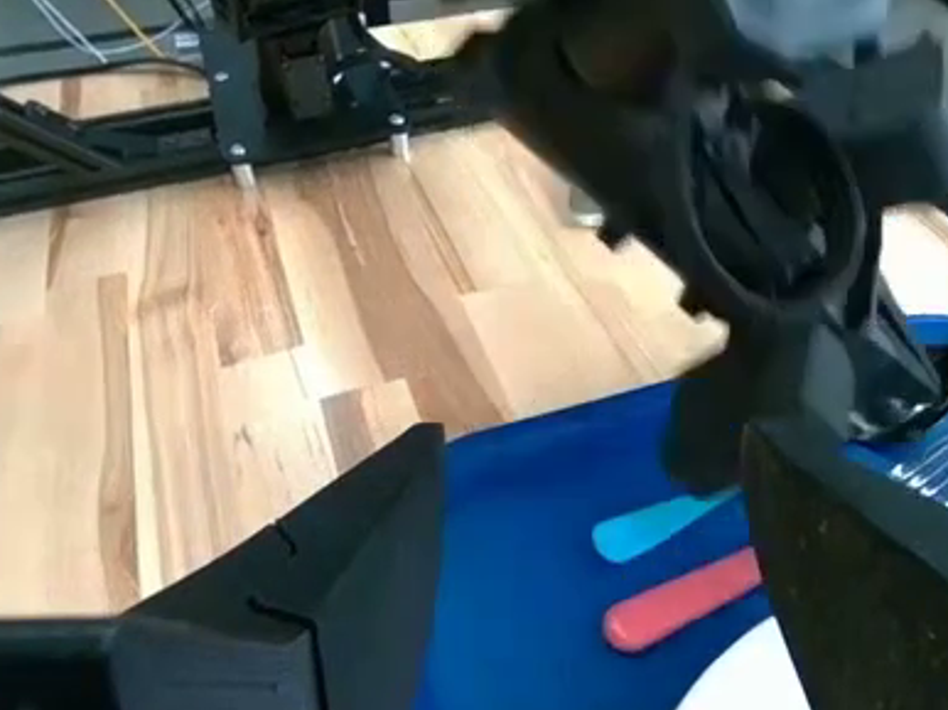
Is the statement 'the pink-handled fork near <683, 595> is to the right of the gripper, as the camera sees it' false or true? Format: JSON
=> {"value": "true"}
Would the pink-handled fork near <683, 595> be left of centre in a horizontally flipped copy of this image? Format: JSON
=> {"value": "yes"}
